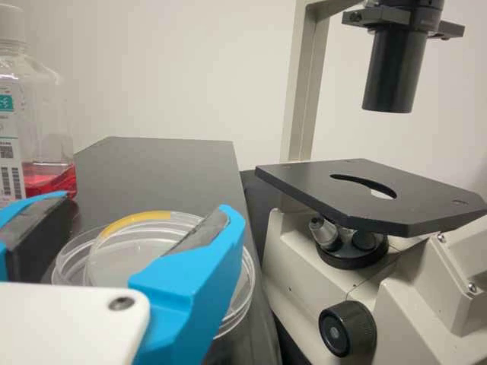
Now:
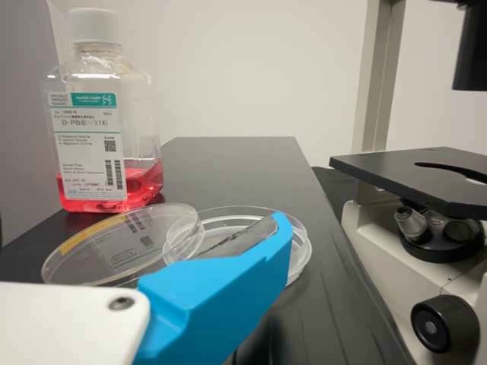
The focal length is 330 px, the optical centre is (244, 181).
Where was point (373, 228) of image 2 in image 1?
[294, 235]
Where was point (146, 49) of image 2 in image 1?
[81, 39]
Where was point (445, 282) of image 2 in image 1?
[351, 288]
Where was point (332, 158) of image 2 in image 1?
[257, 167]
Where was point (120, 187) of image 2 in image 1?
[19, 197]
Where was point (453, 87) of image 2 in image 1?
[363, 107]
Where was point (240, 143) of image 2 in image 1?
[175, 145]
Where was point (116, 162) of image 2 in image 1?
[13, 169]
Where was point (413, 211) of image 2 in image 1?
[325, 221]
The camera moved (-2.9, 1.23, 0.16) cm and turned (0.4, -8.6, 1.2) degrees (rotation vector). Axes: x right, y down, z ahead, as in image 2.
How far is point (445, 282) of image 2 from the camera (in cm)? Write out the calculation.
Match in image 1: (351, 288)
Lens distortion: small
Corrected for the turn = (351, 288) rotated by (-0.4, 8.6, -1.2) degrees = (412, 295)
Parallax in x = 412 - 445 = -33 px
Pixels from centre = 412 - 244 = 168 px
Depth = (focal length × move right - pixels from centre × move ahead) / parallax = (330 × (-2.9) - 168 × 0.16) / (-33) = (-957 - 26.88) / (-33) = -983.88 / (-33) = 29.8 cm
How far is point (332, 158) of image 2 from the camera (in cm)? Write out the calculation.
Match in image 1: (257, 167)
Lens distortion: small
Corrected for the turn = (257, 167) rotated by (-0.4, 8.6, -1.2) degrees = (307, 168)
Parallax in x = 307 - 332 = -25 px
Pixels from centre = 307 - 244 = 63 px
Depth = (focal length × move right - pixels from centre × move ahead) / parallax = (330 × (-2.9) - 63 × 0.16) / (-25) = (-957 - 10.08) / (-25) = -967.08 / (-25) = 38.7 cm
